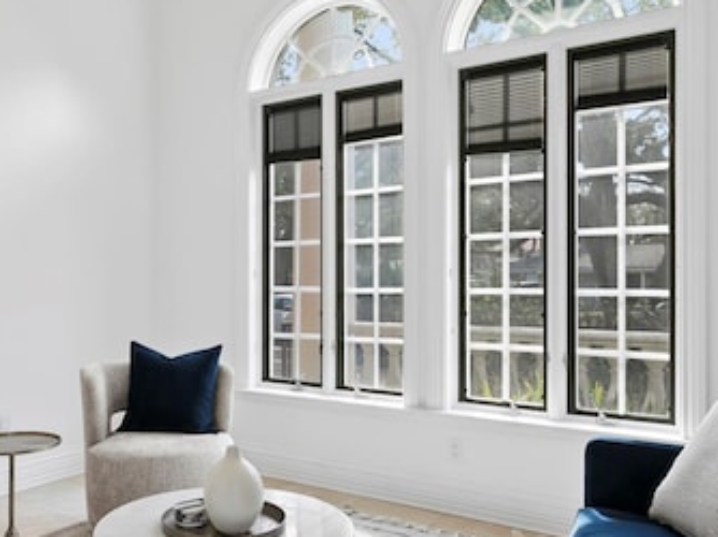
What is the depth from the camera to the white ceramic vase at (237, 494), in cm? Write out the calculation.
Opposite edges: (233, 443), (233, 535)
Physical size parallel to the image plane ≈ 26.6 cm
Apparent size = 535 - 443 = 92 px
Focal length ≈ 760 px
Depth = focal length × physical size / apparent size = 760 × 26.6 / 92 = 219.7 cm
